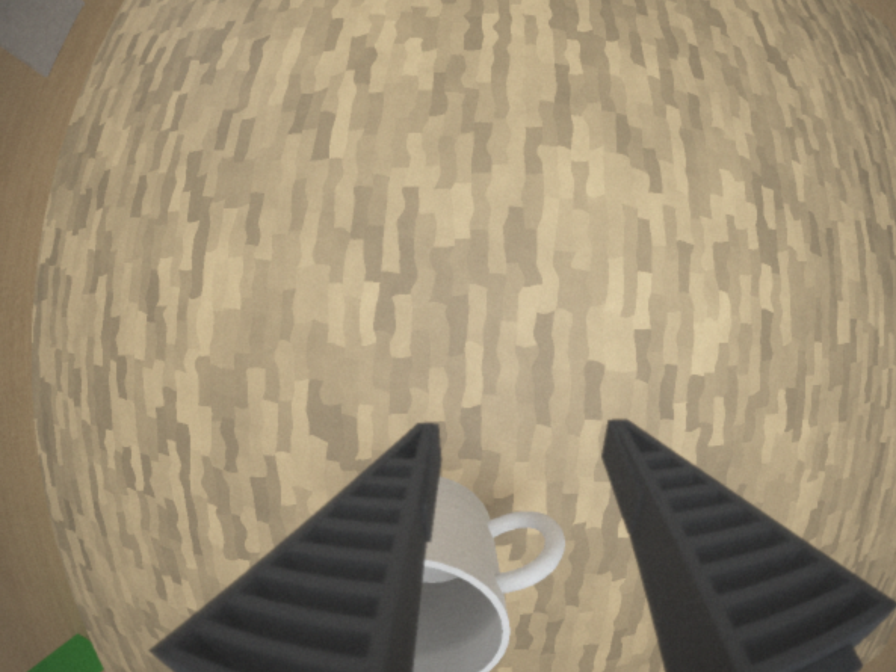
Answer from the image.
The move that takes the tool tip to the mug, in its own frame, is 1 inch to the left, 6 inches down and 2 inches forward.
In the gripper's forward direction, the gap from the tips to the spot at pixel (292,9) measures 9 inches.
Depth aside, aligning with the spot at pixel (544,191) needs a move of 1 inch to the right and 2 inches up.
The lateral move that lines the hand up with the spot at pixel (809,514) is 11 inches to the right.
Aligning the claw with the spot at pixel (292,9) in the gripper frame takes 7 inches to the left and 9 inches up.
